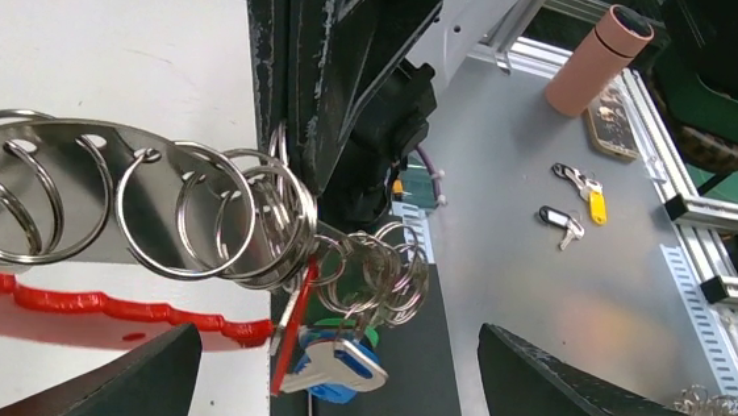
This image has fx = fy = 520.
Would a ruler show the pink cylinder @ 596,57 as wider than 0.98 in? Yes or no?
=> Yes.
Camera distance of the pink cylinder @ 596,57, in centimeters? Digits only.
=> 65.8
